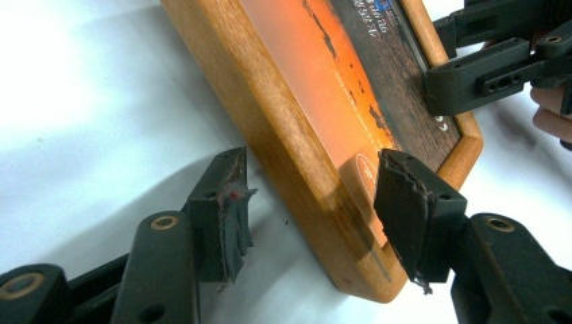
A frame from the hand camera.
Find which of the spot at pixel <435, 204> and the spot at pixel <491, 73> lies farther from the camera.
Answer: The spot at pixel <491, 73>.
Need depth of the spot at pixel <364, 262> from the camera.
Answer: 9.0 cm.
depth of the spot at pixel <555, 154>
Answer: 23.8 cm.
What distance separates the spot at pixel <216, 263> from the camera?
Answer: 7.2 cm.
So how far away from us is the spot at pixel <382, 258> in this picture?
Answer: 8.9 cm.
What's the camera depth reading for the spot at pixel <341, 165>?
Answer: 9.5 cm.
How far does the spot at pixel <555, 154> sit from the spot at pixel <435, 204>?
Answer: 25.3 cm.
